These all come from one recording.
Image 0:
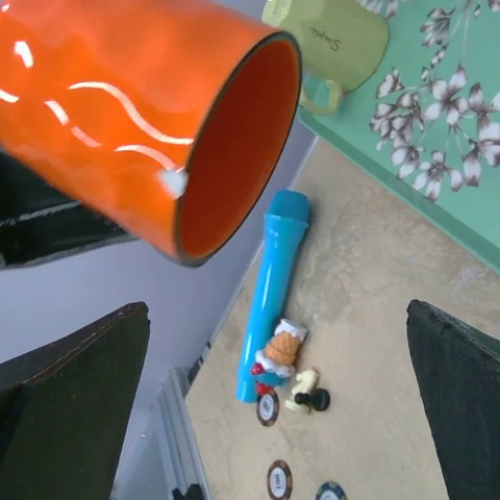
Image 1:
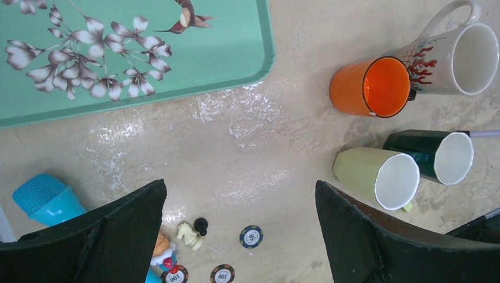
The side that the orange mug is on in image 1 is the right.
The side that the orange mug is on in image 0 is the left.
